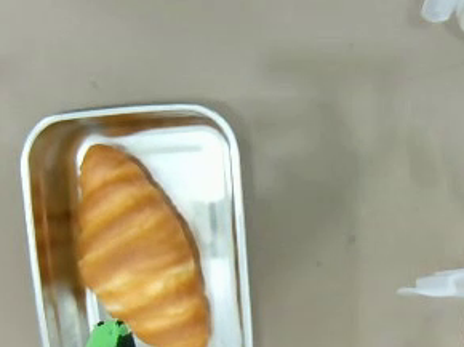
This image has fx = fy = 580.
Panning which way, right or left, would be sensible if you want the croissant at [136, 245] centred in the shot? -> left
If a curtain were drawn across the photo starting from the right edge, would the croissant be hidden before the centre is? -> no
